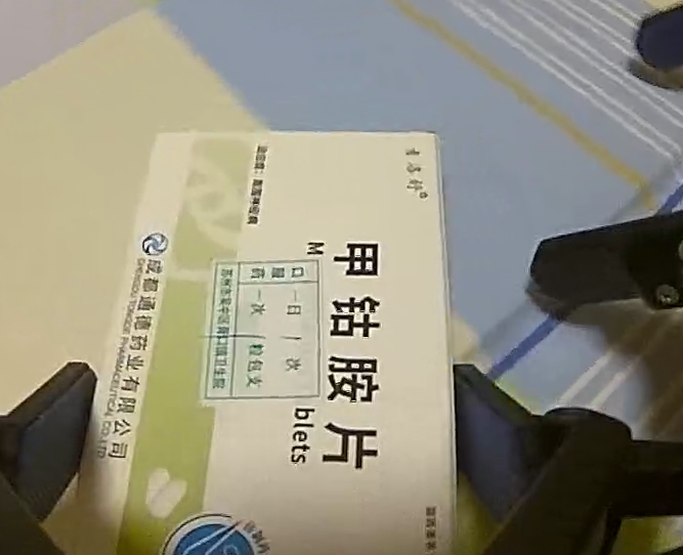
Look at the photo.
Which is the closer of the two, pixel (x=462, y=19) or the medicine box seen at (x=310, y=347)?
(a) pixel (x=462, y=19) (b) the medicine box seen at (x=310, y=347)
b

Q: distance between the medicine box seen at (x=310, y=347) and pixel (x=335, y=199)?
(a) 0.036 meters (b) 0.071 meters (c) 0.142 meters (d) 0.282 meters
a

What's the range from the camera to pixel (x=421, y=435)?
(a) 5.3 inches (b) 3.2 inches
a

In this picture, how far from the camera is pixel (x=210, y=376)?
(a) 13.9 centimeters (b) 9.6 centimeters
a

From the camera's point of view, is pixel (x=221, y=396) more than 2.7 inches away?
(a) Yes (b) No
a

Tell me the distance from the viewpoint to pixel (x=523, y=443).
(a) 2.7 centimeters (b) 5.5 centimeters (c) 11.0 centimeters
c

